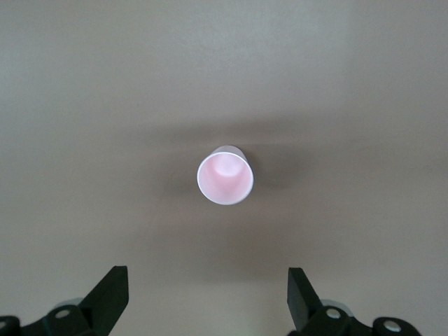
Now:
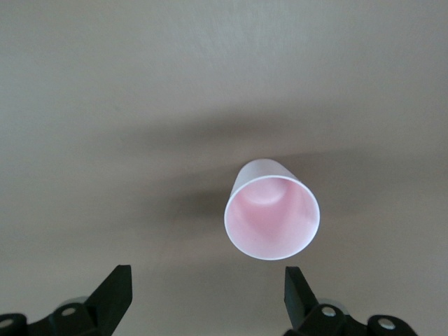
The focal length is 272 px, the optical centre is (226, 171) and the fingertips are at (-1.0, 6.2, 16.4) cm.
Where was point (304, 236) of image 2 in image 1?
[242, 191]
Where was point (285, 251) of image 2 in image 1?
[230, 200]
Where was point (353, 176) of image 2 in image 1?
[287, 162]
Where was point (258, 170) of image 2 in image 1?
[221, 150]
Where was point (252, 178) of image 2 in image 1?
[215, 152]
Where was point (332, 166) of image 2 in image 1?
[274, 154]
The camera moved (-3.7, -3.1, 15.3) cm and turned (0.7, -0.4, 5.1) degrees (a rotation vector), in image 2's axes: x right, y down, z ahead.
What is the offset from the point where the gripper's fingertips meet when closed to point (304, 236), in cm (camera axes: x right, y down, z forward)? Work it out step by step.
Match in image 1: (242, 191)
Lens distortion: small
Without the rotation = (242, 191) rotated by (-0.7, 0.4, -5.1) degrees = (246, 193)
Shift in x = 246 - 304 = -58 px
Pixels from centre = 246 - 226 = 20 px
Depth = (focal length · move right - pixels from centre · move ahead) / shift = (272 · (-3.7) - 20 · 15.3) / (-58) = (-1006.4 - 306) / (-58) = -1312.4 / (-58) = 22.6 cm
Right of the camera = (x - centre x) · depth / focal length = (304 - 226) · 22.6 / 272 = 6.5 cm
Down from the camera = (y - centre y) · depth / focal length = (236 - 171) · 22.6 / 272 = 5.4 cm
From the fingertips = (right, down, depth) - fingertips = (6.5, 5.4, 22.6) - (-1.0, 6.2, 16.4) = (7.5, -0.8, 6.2) cm
Between the fingers? no
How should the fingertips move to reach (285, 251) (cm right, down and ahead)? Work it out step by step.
Match in image 1: (230, 200)
Lens distortion: small
Without the rotation = (230, 200) rotated by (-0.7, 0.4, -5.1) degrees = (235, 203)
Shift in x = 235 - 285 = -50 px
Pixels from centre = 235 - 226 = 9 px
Depth = (focal length · move right - pixels from centre · move ahead) / shift = (272 · (-3.7) - 9 · 15.3) / (-50) = (-1006.4 - 137.7) / (-50) = -1144.1 / (-50) = 22.9 cm
Right of the camera = (x - centre x) · depth / focal length = (285 - 226) · 22.9 / 272 = 5.0 cm
Down from the camera = (y - centre y) · depth / focal length = (251 - 171) · 22.9 / 272 = 6.7 cm
From the fingertips = (right, down, depth) - fingertips = (5.0, 6.7, 22.9) - (-1.0, 6.2, 16.4) = (6.0, 0.5, 6.5) cm
Between the fingers? no
